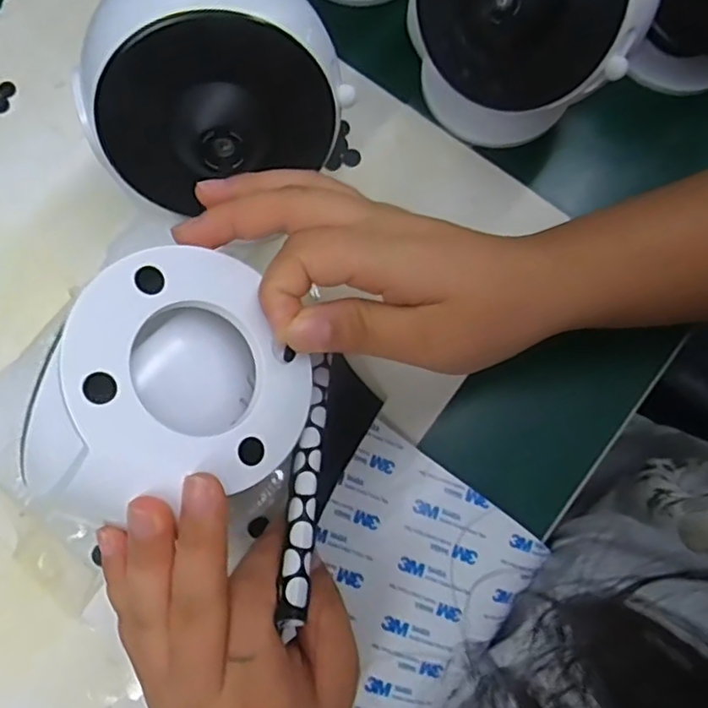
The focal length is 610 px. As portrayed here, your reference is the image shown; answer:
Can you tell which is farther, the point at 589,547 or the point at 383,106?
the point at 383,106

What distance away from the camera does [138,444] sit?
19.2 centimetres

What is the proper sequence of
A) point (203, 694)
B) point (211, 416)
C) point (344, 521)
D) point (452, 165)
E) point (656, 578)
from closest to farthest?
1. point (203, 694)
2. point (211, 416)
3. point (656, 578)
4. point (344, 521)
5. point (452, 165)

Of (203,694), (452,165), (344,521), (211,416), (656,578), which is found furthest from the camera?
(452,165)

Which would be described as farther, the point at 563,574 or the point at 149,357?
the point at 563,574

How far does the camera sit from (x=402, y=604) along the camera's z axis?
0.290 m

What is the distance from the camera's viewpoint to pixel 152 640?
0.196m

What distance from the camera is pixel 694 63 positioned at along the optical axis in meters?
0.343

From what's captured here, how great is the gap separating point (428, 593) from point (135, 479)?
0.164m

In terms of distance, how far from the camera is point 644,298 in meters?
0.273

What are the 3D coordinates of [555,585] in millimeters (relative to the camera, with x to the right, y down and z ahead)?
(100, 115, 303)

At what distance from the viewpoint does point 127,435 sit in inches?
7.47

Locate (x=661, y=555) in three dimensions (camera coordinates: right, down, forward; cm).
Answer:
(13.0, 8.5, 25.9)

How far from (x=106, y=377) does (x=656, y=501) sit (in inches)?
9.36

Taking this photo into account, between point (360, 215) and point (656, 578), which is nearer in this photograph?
point (360, 215)

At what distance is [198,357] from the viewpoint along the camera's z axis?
224 mm

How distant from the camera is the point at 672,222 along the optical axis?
0.265 meters

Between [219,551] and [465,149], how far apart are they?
260 millimetres

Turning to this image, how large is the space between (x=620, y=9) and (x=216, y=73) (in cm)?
17.0

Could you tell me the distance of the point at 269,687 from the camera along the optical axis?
19.8 centimetres

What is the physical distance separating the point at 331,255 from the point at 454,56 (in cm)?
15.3

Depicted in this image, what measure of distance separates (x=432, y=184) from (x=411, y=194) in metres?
0.013

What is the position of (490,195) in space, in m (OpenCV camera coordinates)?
(0.077, -0.089, 0.343)
